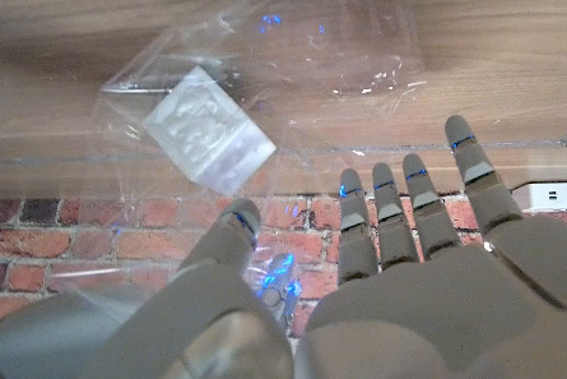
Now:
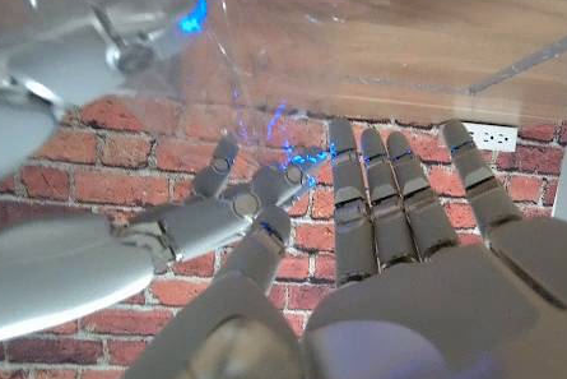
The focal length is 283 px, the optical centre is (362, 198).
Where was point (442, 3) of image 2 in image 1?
[563, 41]
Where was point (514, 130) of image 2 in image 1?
out of view
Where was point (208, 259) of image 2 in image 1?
hidden
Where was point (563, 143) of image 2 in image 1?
out of view
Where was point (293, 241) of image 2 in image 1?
hidden
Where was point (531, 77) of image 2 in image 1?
out of view
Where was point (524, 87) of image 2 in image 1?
out of view
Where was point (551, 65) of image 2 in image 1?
out of view
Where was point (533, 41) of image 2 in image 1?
out of view
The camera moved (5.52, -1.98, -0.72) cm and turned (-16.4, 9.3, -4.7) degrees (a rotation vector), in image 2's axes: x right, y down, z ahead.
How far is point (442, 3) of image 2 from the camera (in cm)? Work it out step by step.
In image 1: (563, 41)
Lens distortion: small, but non-square pixels can throw off triangulation
Depth by eye ≈ 16.3 cm
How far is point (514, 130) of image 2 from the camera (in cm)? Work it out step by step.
In image 1: out of view, so can't triangulate
Depth by eye ≈ 55.7 cm
